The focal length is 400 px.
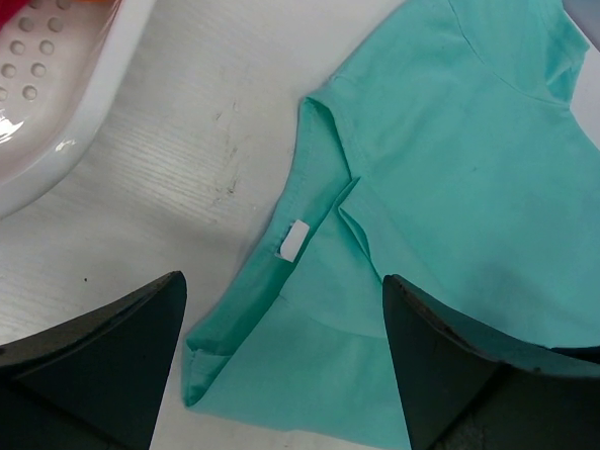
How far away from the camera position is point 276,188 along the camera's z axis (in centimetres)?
25.8

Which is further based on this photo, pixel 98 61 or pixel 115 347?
pixel 98 61

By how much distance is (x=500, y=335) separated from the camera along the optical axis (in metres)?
0.09

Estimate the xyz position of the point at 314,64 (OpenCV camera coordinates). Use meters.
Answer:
(0.009, -0.105, 0.262)

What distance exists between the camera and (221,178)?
24.2 centimetres

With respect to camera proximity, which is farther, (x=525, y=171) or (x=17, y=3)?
(x=525, y=171)

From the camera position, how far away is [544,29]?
0.35 meters

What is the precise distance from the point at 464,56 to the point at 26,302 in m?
0.34

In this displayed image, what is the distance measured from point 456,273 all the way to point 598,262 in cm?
20.8

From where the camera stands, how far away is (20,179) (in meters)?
0.12

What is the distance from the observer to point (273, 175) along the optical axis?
10.09 inches

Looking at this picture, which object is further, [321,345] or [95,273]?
[321,345]

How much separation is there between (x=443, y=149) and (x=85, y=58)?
0.821 ft

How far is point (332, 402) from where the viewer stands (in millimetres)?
282

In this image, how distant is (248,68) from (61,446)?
0.721 feet

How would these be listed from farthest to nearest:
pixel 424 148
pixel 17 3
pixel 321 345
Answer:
pixel 424 148, pixel 321 345, pixel 17 3

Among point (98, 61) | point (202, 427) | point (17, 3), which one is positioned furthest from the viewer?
point (202, 427)

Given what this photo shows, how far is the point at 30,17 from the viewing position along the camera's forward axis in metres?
0.19

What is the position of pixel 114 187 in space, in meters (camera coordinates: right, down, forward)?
(-0.101, -0.020, 0.217)

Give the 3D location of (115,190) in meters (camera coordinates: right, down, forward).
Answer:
(-0.101, -0.019, 0.217)

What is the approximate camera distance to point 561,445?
0.05 metres

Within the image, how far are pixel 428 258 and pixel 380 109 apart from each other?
0.12m

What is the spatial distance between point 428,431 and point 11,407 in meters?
0.09
